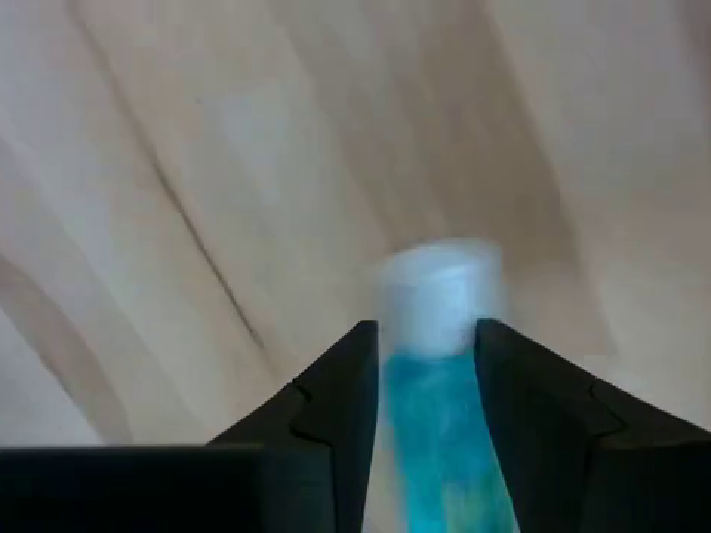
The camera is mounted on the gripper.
> Checking: how far is the teal tube seen at (x=430, y=376) from my camera right now?
10.6 centimeters
> What is the depth value of the point at (x=125, y=428)?
17.5 centimeters
> Tell me the distance from the viewpoint to the point at (x=165, y=145).
12.8 centimeters
